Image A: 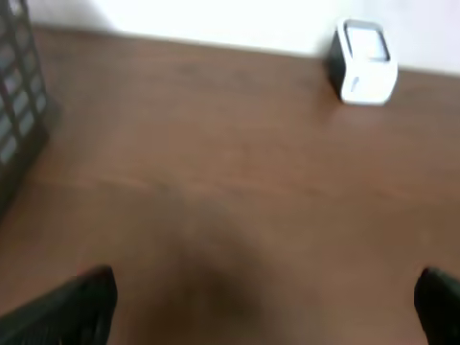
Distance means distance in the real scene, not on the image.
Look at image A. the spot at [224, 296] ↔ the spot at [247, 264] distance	4 cm.
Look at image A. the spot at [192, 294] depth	26 cm.
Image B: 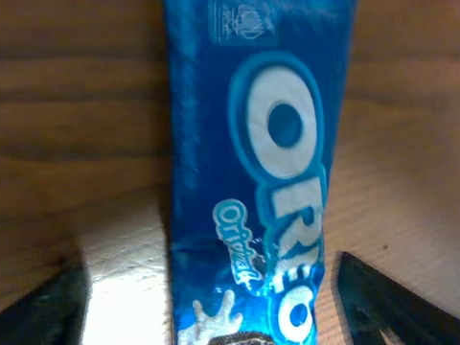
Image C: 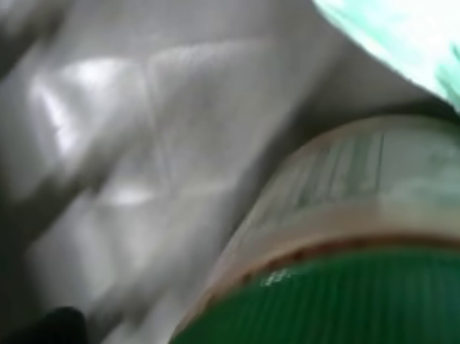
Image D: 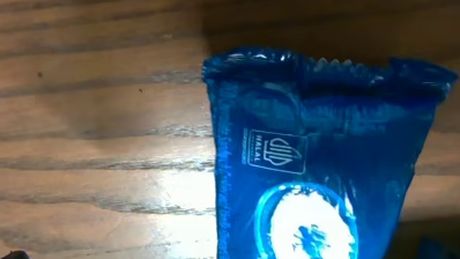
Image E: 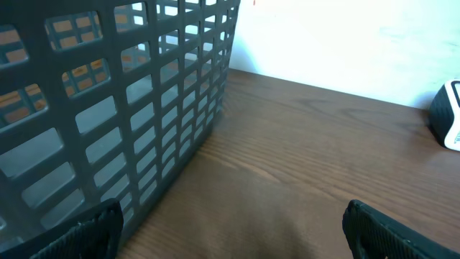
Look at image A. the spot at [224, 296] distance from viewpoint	27 cm.
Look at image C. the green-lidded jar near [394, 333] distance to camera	5 cm.
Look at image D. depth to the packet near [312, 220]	10 cm.
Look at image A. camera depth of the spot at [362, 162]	40 cm.
